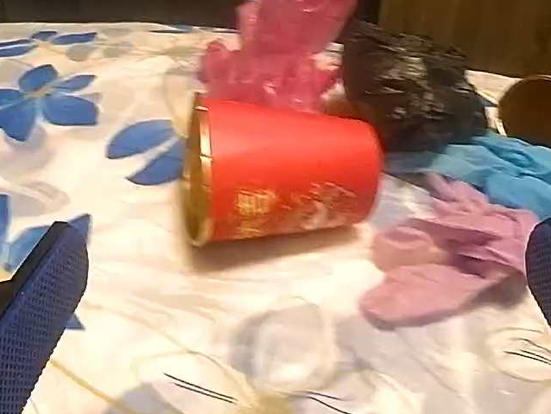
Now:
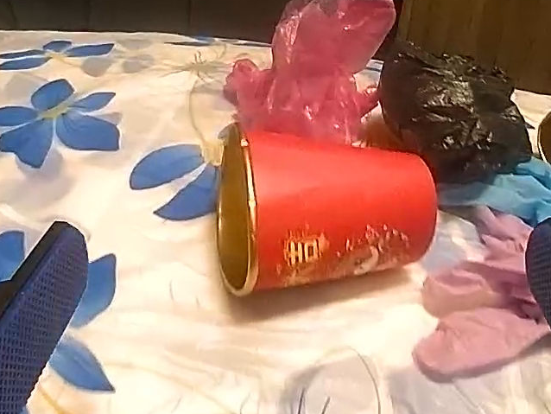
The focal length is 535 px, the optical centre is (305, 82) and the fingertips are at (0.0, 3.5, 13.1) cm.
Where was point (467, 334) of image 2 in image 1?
[412, 287]
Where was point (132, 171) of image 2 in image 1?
[109, 143]
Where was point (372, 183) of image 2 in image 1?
[320, 145]
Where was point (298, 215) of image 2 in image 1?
[249, 172]
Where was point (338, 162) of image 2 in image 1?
[288, 125]
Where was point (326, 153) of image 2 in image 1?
[278, 118]
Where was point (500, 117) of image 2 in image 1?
[452, 90]
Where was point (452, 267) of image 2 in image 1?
[398, 224]
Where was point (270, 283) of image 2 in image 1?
[225, 234]
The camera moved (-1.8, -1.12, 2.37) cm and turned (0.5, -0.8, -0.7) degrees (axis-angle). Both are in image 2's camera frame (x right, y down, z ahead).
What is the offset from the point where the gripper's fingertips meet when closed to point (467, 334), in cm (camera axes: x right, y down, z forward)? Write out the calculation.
In image 1: (412, 287)
Lens distortion: too large to triangulate
Estimated depth ~ 19.7 cm
Right of the camera ~ 6.7 cm
Down from the camera ~ 10.5 cm
From the fingertips = (right, down, depth) - fingertips = (6.7, 10.5, 19.7) - (0.0, 3.5, 13.1) = (6.7, 7.0, 6.6) cm
Would closing now pinch that exact spot? no
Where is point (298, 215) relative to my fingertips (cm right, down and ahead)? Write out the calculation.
In image 1: (249, 172)
Lens distortion: small
Without the rotation = (249, 172) rotated by (-0.5, 0.8, 0.7) degrees = (255, 176)
Shift in x = 255 - 298 = -43 px
Pixels from centre = 255 - 305 = -50 px
Depth = (focal length * move right - pixels from centre * move ahead) / shift = (535 * (-1.8) - (-50) * 2.37) / (-43) = (-963 - (-118.5)) / (-43) = -844.5 / (-43) = 19.6 cm
Right of the camera = (x - centre x) * depth / focal length = (298 - 305) * 19.6 / 535 = -0.3 cm
Down from the camera = (y - centre y) * depth / focal length = (215 - 82) * 19.6 / 535 = 4.9 cm
From the fingertips = (right, down, depth) - fingertips = (-0.3, 4.9, 19.6) - (0.0, 3.5, 13.1) = (-0.3, 1.4, 6.5) cm
Would closing now pinch that exact spot? no
